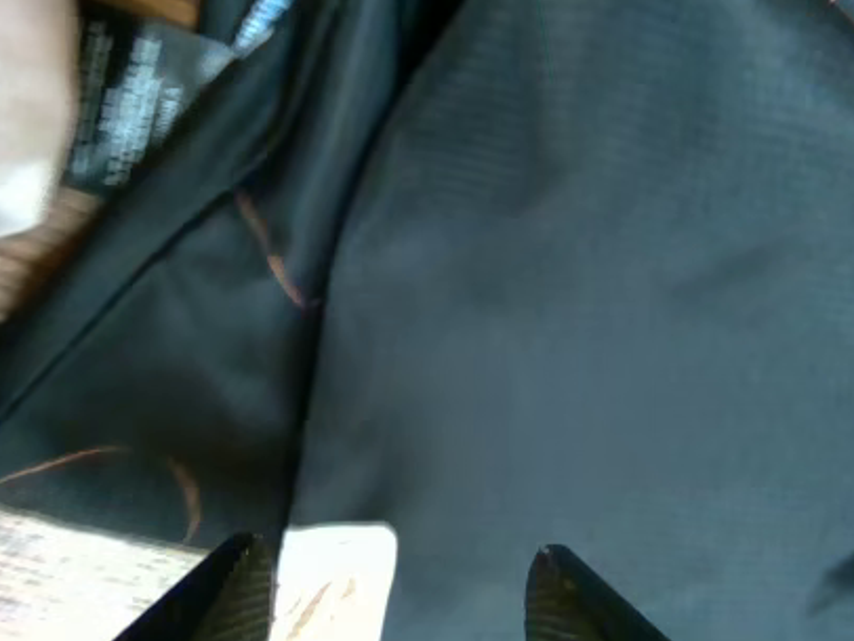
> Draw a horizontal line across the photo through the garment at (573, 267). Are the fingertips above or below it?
Below
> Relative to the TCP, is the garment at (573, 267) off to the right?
Yep
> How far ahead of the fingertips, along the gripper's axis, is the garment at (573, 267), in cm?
5.0 centimeters
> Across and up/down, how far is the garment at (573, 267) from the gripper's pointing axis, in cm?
Right 3.3 centimeters / up 2.6 centimeters
